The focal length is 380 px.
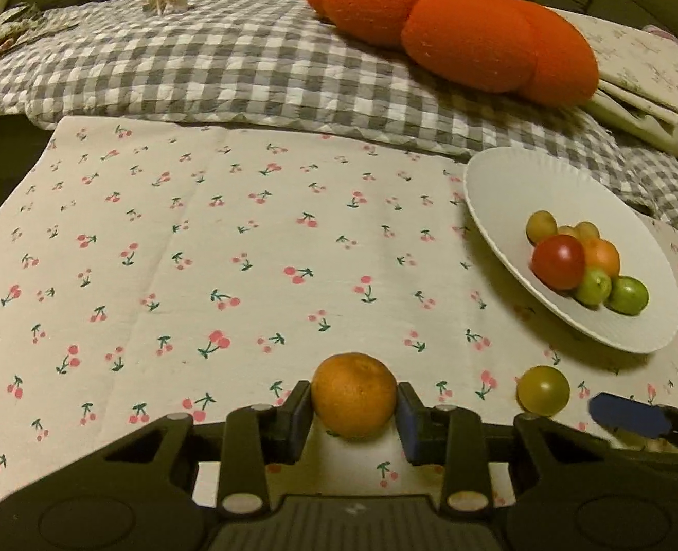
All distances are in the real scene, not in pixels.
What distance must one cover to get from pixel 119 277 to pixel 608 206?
0.411 metres

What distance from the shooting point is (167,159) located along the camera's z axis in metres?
0.288

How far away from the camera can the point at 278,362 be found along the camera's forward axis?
19.4 cm

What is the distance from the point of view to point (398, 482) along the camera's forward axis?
16.0cm

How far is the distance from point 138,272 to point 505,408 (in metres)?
0.233

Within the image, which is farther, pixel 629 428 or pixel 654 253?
pixel 654 253

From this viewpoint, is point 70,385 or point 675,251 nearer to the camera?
point 70,385

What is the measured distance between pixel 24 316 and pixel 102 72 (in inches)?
10.30

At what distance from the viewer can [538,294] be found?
0.644 feet

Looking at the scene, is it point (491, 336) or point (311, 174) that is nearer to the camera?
point (491, 336)

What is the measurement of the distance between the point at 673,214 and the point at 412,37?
15.53 inches

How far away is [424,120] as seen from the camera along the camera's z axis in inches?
12.89

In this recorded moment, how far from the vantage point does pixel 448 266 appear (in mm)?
253

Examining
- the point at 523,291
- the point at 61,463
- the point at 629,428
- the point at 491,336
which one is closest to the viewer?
the point at 61,463

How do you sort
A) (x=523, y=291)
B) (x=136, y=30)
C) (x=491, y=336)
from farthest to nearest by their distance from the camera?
(x=136, y=30) → (x=523, y=291) → (x=491, y=336)

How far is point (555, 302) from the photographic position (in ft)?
0.709

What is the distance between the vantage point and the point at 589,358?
0.726 feet

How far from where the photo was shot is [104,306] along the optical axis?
196 millimetres

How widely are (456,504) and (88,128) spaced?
1.301 feet

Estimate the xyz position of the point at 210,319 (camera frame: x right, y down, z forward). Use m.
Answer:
(-0.072, 0.024, 0.204)

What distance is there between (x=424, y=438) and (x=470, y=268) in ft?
0.576

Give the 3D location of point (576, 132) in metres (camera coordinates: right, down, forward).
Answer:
(0.277, -0.175, 0.367)

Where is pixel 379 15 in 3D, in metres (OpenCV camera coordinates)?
(0.035, -0.243, 0.296)
